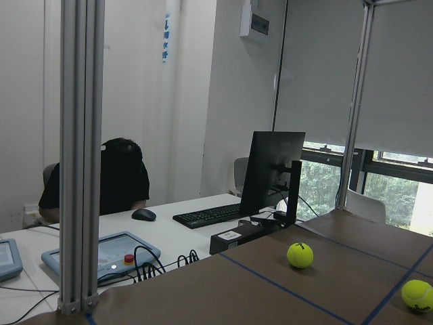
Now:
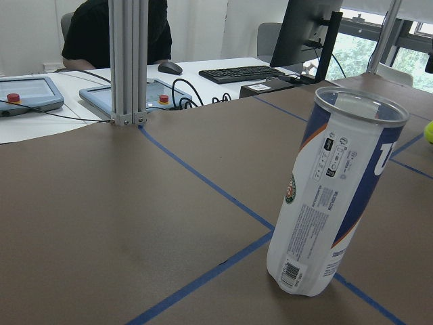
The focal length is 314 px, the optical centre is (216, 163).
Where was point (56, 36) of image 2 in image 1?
[40, 180]
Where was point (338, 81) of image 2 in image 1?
[308, 223]
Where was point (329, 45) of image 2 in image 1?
[294, 188]
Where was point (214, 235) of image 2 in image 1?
out of view
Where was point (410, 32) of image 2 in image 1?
[373, 159]
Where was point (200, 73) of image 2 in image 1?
[174, 218]
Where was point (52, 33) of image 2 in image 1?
[37, 177]
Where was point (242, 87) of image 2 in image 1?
[212, 237]
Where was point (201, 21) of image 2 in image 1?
[181, 158]
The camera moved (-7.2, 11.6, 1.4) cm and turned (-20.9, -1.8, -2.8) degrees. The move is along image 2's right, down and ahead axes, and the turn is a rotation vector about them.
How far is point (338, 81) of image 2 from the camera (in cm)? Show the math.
Match in image 1: (308, 223)
Lens distortion: small
With the camera's turn undone = (308, 223) rotated by (20.9, 1.8, 2.8) degrees = (318, 112)
Disparity in y = 112 - 81 = 31 px
Pixels from centre = 112 - 163 = -51 px
Depth = (focal length * move down - pixels from centre * move ahead) / disparity = (314 * 11.6 - (-51) * 1.4) / 31 = (3642.4 - (-71.4)) / 31 = 3713.8 / 31 = 119.8 cm
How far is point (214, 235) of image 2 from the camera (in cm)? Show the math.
Match in image 1: out of view, so can't triangulate
Depth by eye: about 40.5 cm
